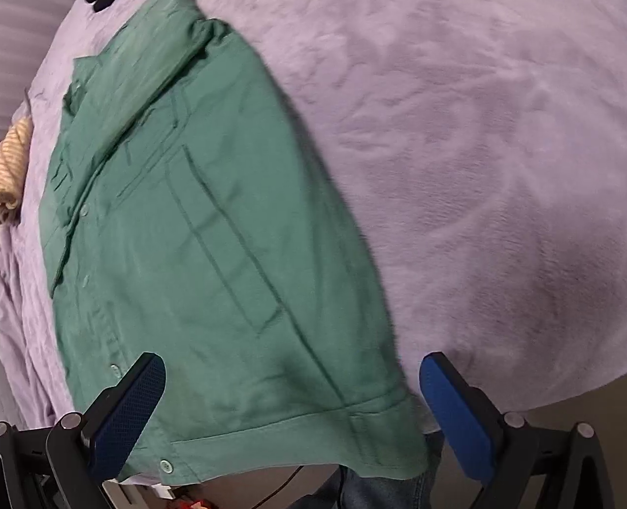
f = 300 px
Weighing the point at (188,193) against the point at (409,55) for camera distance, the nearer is the point at (409,55).
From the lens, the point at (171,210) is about eight inches away.
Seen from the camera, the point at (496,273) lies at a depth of four inches.
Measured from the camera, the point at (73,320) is twelve inches away.
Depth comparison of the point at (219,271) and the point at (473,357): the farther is the point at (219,271).
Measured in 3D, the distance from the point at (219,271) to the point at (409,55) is six inches.
